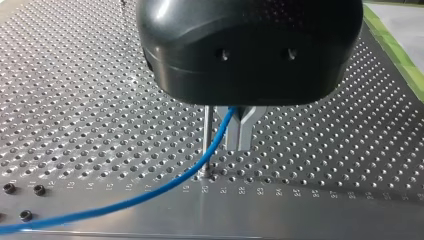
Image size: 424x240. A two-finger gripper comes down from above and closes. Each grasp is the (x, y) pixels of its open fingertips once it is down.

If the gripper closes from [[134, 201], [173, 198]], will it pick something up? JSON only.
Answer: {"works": false, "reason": "too_narrow"}

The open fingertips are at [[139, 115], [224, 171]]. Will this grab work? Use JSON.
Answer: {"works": true}

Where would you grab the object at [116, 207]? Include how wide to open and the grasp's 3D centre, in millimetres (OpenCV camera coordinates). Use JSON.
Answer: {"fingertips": [[148, 226], [166, 172]], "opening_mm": 64, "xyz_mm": [-57, 68, 303]}

